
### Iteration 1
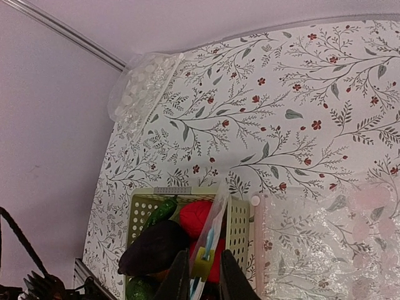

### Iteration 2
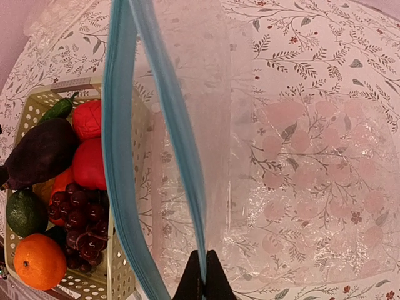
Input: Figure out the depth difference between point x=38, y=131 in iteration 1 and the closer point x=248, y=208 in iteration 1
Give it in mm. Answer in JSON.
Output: {"result_mm": 203}
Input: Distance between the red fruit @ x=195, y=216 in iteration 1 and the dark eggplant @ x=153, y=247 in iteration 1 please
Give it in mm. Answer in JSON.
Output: {"result_mm": 79}

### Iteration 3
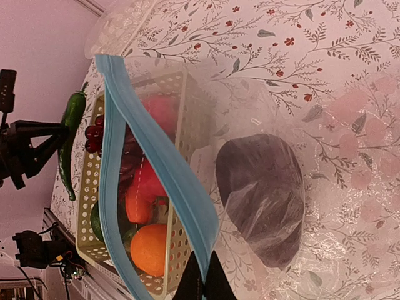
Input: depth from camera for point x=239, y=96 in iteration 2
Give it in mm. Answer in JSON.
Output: {"result_mm": 291}
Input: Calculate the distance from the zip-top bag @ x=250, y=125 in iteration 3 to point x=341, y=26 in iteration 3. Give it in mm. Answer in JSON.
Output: {"result_mm": 218}
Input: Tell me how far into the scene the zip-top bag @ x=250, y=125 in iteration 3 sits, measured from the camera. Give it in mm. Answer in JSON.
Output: {"result_mm": 284}
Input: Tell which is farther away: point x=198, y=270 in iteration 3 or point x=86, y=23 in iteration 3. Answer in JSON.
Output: {"result": "point x=86, y=23 in iteration 3"}
